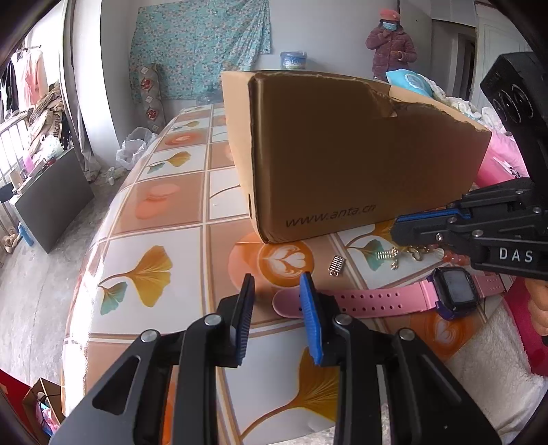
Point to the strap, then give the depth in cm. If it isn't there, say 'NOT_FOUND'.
[286, 305], 12.1 cm
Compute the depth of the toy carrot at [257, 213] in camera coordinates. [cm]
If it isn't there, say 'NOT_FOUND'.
NOT_FOUND
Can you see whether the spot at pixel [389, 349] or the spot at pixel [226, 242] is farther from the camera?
The spot at pixel [226, 242].
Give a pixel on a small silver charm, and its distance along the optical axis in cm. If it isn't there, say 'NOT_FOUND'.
[336, 265], 14.6 cm
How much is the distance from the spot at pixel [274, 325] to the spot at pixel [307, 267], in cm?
4.8 cm.
